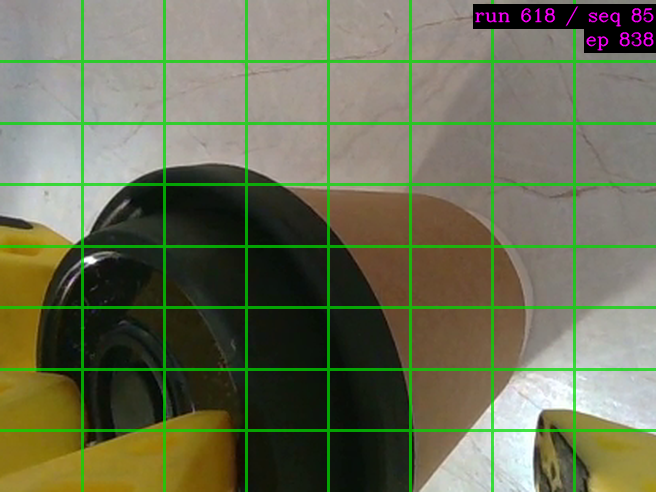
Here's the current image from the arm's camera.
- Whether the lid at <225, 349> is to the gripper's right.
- No.
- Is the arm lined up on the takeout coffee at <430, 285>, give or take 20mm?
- Yes.
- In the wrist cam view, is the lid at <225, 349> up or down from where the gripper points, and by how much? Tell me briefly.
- 13mm up in the tool frame.
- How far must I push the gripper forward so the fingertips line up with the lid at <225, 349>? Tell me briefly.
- Looks like 5mm.
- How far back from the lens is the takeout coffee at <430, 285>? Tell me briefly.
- Maybe 125mm.
